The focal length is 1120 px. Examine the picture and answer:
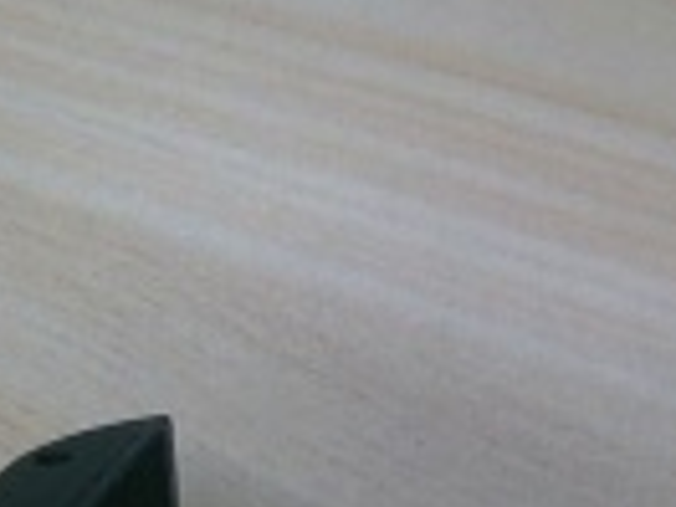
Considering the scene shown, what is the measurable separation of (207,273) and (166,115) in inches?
0.95

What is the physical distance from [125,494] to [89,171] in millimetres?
66

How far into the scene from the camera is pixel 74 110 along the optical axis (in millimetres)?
143

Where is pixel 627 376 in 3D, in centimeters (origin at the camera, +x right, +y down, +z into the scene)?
(3.0, 1.3, 11.2)

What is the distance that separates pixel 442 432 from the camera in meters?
0.111

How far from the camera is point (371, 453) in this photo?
0.111m

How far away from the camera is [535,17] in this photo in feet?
0.469

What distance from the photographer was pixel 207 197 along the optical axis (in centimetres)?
13.3

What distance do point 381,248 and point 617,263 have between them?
26 millimetres

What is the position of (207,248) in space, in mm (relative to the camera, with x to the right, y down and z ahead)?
(-14, 0, 128)

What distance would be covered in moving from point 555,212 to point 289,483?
4.3cm

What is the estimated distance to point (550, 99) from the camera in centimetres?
13.5

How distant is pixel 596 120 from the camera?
0.434 ft

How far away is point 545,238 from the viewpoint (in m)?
0.123

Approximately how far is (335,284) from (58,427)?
3.2 centimetres

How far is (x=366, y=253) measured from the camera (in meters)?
0.125

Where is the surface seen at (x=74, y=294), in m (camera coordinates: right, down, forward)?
(-0.028, 0.005, 0.127)

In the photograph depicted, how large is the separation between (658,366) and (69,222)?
0.221 feet
